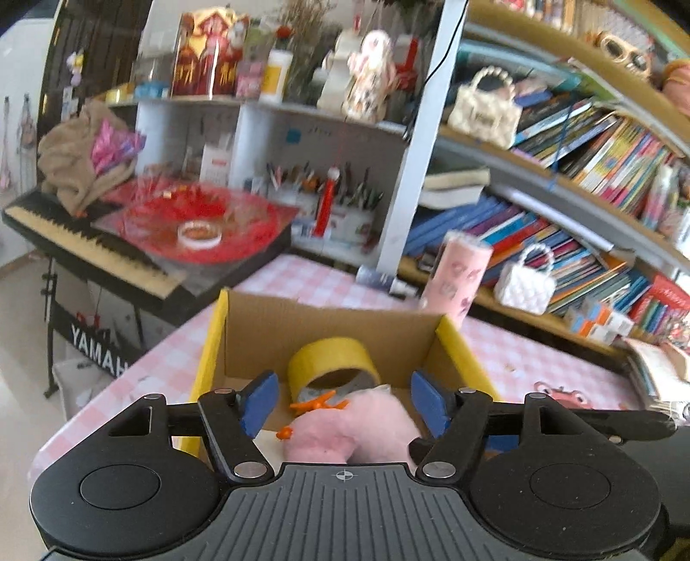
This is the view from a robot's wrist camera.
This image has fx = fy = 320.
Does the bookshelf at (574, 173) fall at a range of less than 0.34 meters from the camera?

no

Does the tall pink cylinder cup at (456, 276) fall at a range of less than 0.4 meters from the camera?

no

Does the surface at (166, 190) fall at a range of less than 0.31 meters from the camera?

no

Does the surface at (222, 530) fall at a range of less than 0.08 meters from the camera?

yes

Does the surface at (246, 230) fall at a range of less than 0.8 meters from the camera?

yes

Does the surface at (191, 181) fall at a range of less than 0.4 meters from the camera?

no

